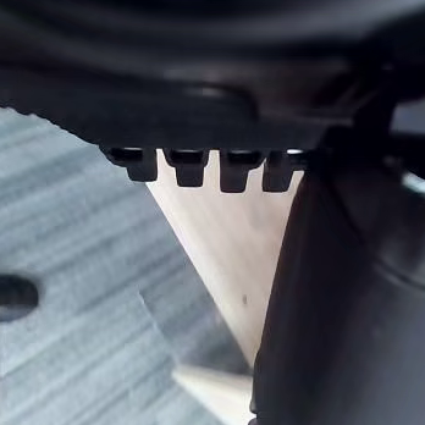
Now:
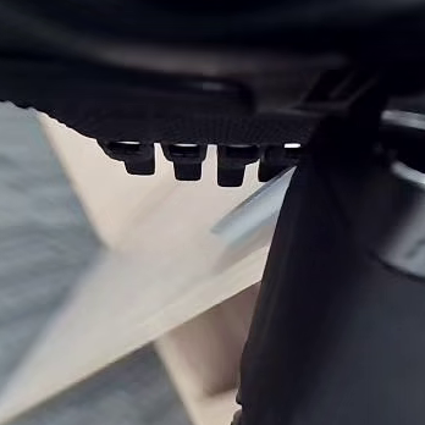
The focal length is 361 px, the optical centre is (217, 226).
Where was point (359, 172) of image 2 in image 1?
on the gripper
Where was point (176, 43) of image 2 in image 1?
on the gripper
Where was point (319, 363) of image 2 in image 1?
on the gripper
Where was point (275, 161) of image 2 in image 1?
on the gripper
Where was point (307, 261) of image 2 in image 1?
on the gripper
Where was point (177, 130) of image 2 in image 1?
on the gripper
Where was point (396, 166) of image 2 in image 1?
on the gripper
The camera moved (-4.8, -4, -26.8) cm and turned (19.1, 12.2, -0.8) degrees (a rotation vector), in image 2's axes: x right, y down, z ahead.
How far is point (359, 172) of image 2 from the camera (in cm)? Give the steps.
Same point in image 1: it moves with the camera, so can't triangulate
Estimated depth ≈ 4.4 cm
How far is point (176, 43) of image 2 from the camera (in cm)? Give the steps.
Same point in image 1: it moves with the camera, so can't triangulate
Estimated depth ≈ 4.5 cm
